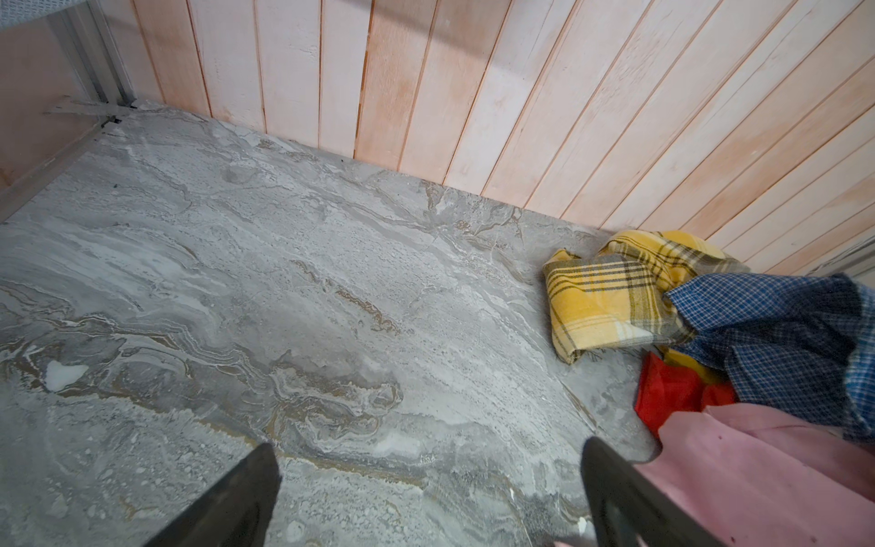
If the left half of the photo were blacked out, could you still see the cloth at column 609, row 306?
Yes.

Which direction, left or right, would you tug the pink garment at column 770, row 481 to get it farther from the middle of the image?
Right.

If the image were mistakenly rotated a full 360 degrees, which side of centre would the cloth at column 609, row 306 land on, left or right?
Right.

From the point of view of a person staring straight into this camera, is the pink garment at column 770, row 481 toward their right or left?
Left.

